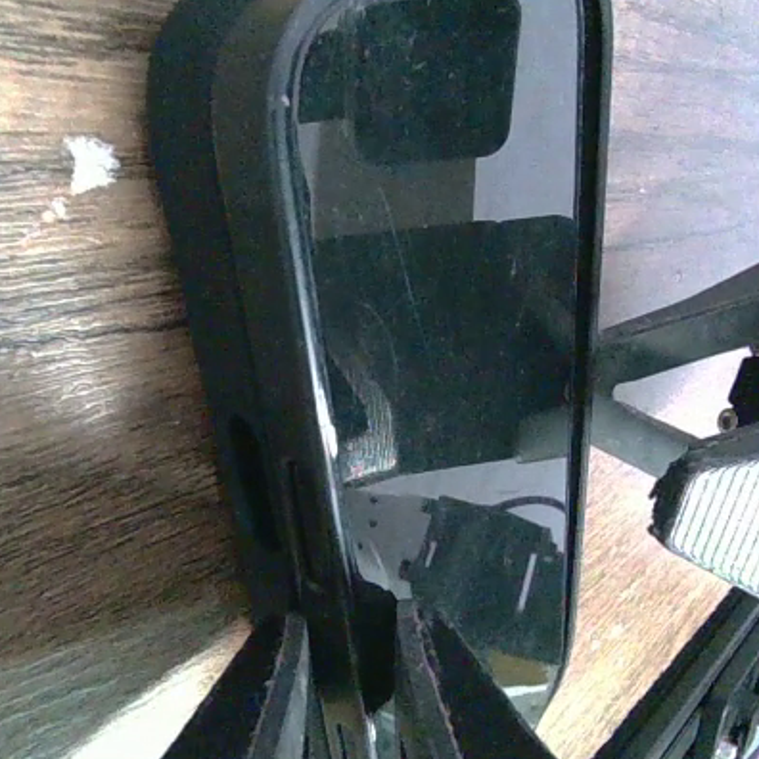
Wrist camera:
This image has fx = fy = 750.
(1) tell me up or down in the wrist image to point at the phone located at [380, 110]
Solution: Nudge it up.
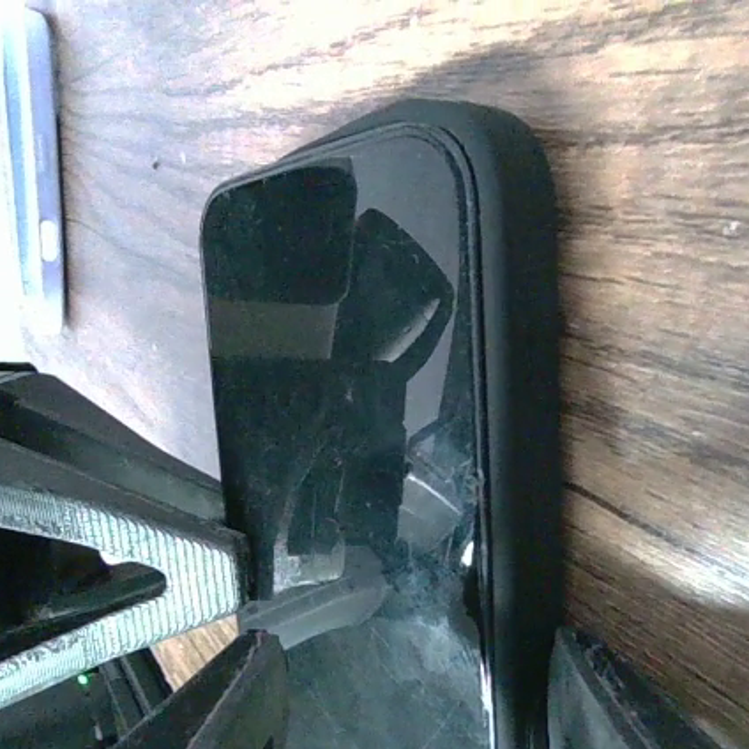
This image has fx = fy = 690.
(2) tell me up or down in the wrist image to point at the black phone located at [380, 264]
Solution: Nudge it up.
